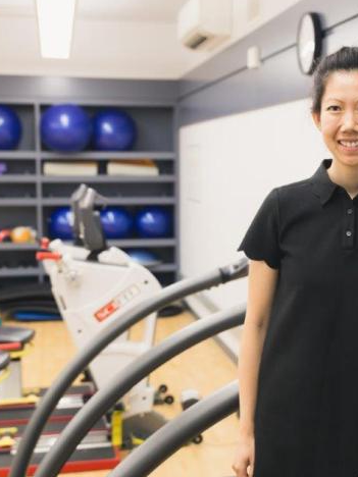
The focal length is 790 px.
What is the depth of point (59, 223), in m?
7.805
